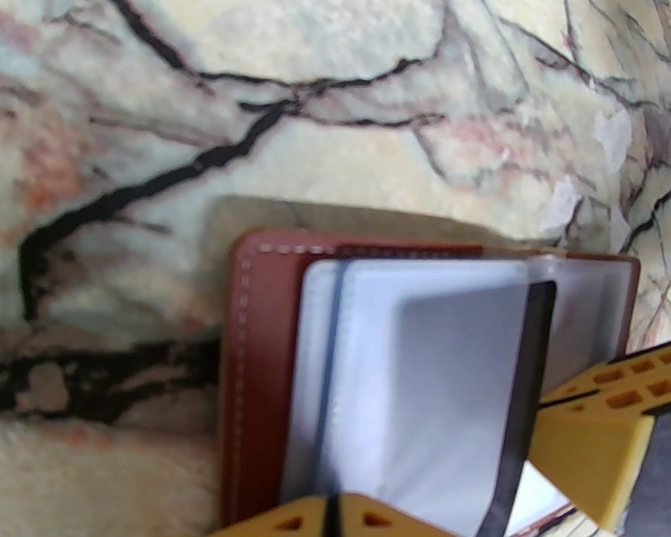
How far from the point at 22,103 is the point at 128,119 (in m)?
0.02

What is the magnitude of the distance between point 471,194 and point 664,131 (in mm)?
156

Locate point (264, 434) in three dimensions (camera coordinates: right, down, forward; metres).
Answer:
(-0.012, 0.029, 0.080)

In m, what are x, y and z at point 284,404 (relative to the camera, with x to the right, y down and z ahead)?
(-0.009, 0.023, 0.081)

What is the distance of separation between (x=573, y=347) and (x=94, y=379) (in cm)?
12.8

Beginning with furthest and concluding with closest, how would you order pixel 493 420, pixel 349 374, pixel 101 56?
pixel 493 420 → pixel 349 374 → pixel 101 56

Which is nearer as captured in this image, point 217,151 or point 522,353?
point 217,151

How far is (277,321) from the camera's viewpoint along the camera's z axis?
0.08 meters

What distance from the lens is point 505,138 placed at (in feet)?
0.38

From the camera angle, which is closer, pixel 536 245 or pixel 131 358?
pixel 131 358

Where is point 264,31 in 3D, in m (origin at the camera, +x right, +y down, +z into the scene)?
(-0.012, -0.042, 0.078)

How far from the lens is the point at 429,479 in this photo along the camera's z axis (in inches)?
4.02

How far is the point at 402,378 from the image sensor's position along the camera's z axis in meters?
0.09

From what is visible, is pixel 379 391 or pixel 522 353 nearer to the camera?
pixel 379 391

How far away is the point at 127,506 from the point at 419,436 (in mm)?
61

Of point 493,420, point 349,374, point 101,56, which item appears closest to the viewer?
point 101,56

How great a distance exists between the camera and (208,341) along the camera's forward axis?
0.265 ft

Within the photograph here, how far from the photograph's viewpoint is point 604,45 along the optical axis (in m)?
0.14

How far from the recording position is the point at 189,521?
82 millimetres

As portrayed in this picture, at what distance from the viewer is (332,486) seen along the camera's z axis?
0.09 meters

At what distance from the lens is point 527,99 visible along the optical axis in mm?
119

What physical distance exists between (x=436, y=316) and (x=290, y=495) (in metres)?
0.04

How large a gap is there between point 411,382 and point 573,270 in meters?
0.07
